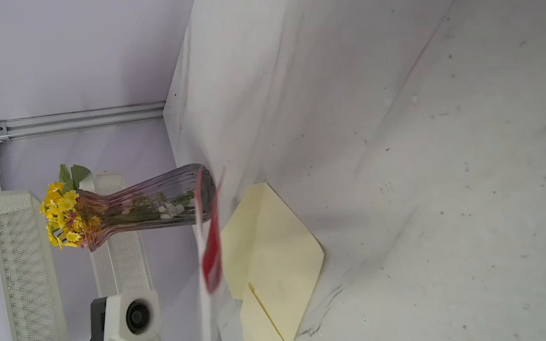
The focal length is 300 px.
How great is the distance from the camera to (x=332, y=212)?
0.277 meters

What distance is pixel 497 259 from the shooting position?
181 mm

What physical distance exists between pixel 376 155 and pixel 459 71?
2.56 inches

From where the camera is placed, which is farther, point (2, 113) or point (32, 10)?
point (2, 113)

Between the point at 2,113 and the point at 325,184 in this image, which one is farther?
the point at 2,113

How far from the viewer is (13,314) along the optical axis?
0.447 m

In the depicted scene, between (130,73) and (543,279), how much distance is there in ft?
2.059

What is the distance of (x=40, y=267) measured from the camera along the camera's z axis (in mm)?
490

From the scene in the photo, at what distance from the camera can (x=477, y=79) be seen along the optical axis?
17.7 centimetres

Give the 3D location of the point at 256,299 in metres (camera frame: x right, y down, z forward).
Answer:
(-0.025, 0.176, 0.430)

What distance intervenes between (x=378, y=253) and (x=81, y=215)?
15.42 inches

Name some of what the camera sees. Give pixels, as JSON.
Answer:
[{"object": "letter paper", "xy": [209, 312]}]

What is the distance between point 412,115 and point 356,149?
4.7 cm

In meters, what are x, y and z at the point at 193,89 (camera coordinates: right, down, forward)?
(-0.139, -0.129, 0.514)

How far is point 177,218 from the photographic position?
0.479m

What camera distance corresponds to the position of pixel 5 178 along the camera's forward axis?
552mm

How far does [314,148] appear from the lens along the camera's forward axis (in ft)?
0.930

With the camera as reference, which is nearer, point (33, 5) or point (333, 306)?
point (333, 306)
